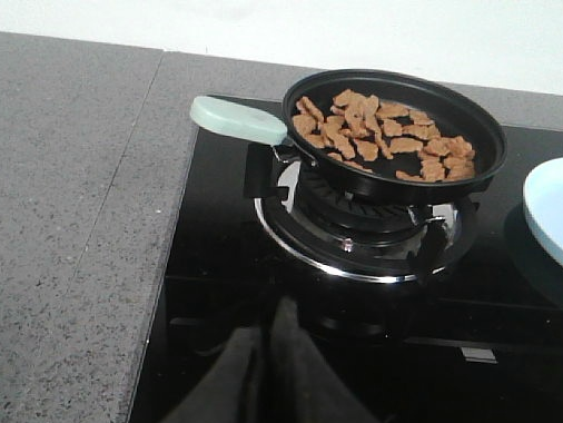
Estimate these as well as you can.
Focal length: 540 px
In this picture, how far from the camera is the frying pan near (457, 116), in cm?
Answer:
Roughly 44.0 cm.
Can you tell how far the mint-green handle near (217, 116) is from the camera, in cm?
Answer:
Roughly 31.4 cm.
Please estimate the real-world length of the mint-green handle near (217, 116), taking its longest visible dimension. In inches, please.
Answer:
Roughly 2.5 in.
